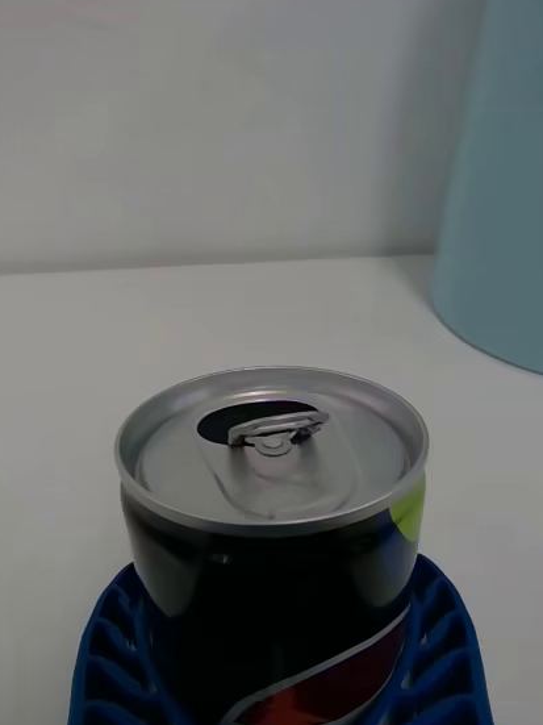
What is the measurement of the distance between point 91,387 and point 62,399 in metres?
0.015

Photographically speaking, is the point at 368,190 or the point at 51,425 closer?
the point at 51,425

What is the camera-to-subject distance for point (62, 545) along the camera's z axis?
191 millimetres

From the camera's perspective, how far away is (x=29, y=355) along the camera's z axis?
11.45 inches

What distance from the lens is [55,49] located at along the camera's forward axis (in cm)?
29.6

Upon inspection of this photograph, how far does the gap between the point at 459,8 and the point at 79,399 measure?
303 millimetres

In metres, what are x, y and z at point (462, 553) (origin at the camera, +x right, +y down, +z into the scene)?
(0.071, 0.071, 0.186)

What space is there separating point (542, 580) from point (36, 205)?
351mm

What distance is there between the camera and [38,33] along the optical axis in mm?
291

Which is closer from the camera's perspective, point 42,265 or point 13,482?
point 13,482

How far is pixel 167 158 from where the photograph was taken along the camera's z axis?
33.6cm

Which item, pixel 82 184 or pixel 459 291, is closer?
pixel 459 291

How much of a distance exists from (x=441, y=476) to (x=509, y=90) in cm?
17.3

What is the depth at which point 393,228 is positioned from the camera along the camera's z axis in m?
0.379

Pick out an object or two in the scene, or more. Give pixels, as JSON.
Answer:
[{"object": "aluminum can", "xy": [274, 557]}]

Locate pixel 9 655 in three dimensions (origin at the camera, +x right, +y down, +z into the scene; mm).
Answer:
(-81, 91, 156)

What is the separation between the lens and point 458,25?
1.004 feet

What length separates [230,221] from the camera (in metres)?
0.365
